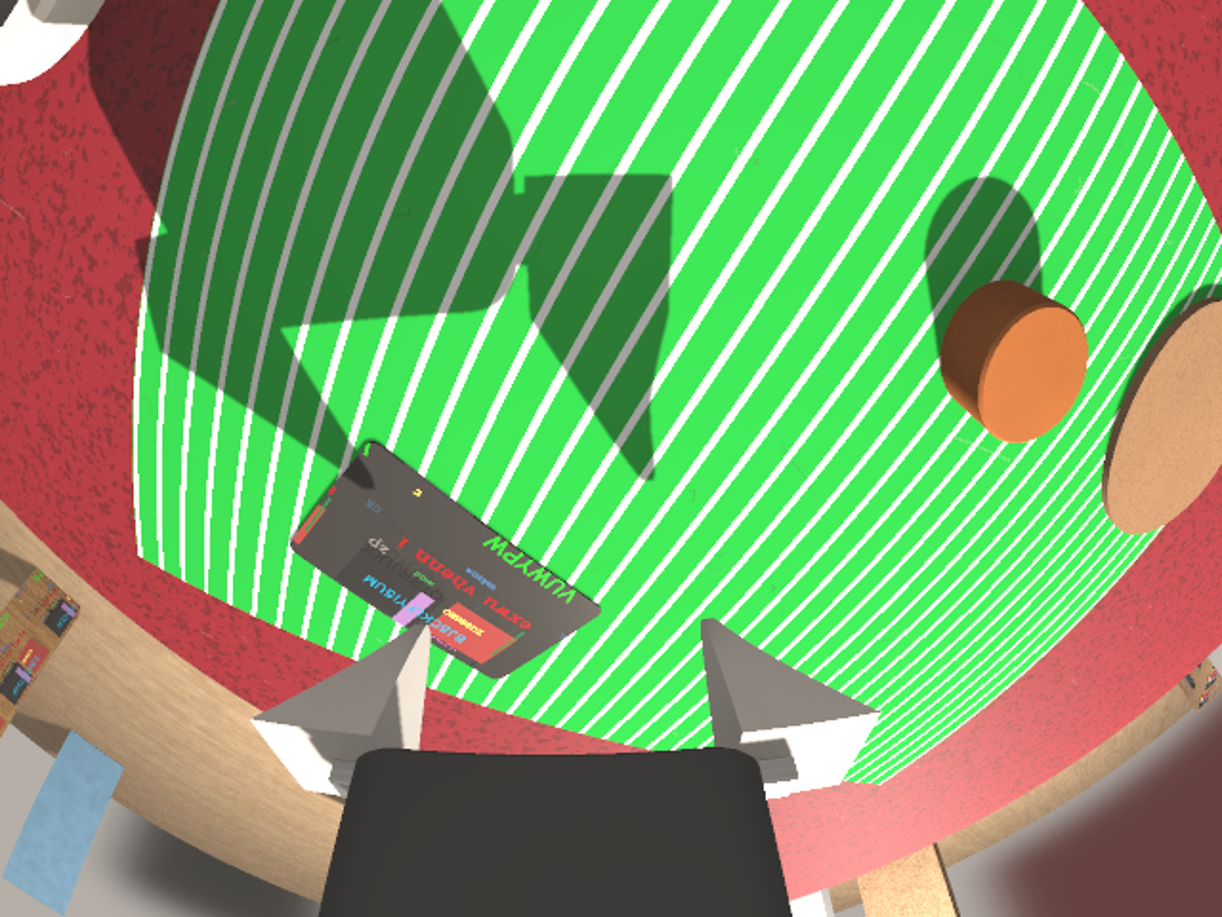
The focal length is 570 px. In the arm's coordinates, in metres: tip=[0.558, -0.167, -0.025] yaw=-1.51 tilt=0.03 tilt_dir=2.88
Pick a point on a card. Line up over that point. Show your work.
Card: at (438, 566)
Going straight down, the gripper lands at: (566, 565)
Gap right in the picture ≈ -0.038 m
Gap up in the picture ≈ 0.001 m
Picture right, in the arm's axes = (cos(yaw), sin(yaw)) = (cos(-1.51), sin(-1.51)) = (0.061, -0.998)
Picture up, in the arm's axes = (-sin(yaw), cos(yaw)) = (0.998, 0.061)
Move = gap right × picture right + gap up × picture up = -0.038 × (0.061, -0.998) + 0.001 × (0.998, 0.061) = (-0.001, 0.038) m
Goal = tip + move = (0.558, -0.167) + (-0.001, 0.038) = (0.557, -0.129) m
Length of the move = √((-0.001)² + 0.038²) = 0.038 m
Lined up before moving (within 0.02 m)? 0.038 ≥ 0.02, so no
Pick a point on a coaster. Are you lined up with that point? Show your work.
Coaster: at (1167, 425)
Going straight down, the gripper lands at: (566, 565)
Gap right in the picture ≈ 0.217 m
Gap up in the picture ≈ 0.046 m
Picture right, in the arm's axes = (cos(yaw), sin(yaw)) = (cos(-1.51), sin(-1.51)) = (0.061, -0.998)
Picture up, in the arm's axes = (-sin(yaw), cos(yaw)) = (0.998, 0.061)
Move = gap right × picture right + gap up × picture up = 0.217 × (0.061, -0.998) + 0.046 × (0.998, 0.061) = (0.059, -0.214) m
Goal = tip + move = (0.558, -0.167) + (0.059, -0.214) = (0.617, -0.381) m
Length of the move = √(0.059² + (-0.214)²) = 0.222 m
Lined up (within 0.02 m)? 0.222 ≥ 0.02, so no
